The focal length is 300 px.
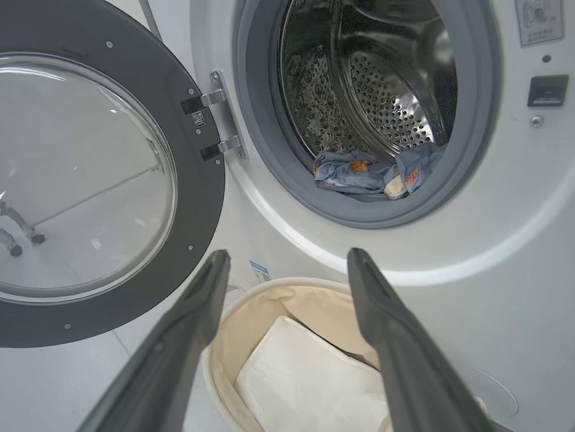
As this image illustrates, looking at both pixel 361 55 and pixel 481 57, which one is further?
pixel 361 55

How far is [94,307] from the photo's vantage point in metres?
0.423

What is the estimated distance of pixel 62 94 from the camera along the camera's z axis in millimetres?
338

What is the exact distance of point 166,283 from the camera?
0.468m

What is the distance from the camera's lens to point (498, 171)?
0.826 ft

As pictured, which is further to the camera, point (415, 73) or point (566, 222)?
point (415, 73)

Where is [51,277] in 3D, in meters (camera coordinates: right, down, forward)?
(-0.324, 0.084, 0.399)

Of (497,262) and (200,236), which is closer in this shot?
(497,262)

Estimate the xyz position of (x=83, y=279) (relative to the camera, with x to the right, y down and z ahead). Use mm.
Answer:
(-292, 91, 417)

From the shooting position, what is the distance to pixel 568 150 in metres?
0.204

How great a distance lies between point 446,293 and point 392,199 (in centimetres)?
13.9

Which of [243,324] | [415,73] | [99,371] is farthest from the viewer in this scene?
[99,371]

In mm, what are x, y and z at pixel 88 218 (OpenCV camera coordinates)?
(-274, 4, 402)

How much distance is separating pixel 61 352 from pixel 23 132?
687 mm

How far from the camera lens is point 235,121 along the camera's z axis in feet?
1.514

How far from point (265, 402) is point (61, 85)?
0.502 meters

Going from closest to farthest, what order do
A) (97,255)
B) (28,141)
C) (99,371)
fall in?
(28,141)
(97,255)
(99,371)

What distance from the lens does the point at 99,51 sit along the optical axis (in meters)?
0.336

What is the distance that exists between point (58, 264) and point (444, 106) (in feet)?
2.295

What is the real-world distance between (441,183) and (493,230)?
2.57 inches

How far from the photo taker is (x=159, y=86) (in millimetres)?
384

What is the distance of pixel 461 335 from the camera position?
355 mm

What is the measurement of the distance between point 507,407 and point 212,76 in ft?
1.975
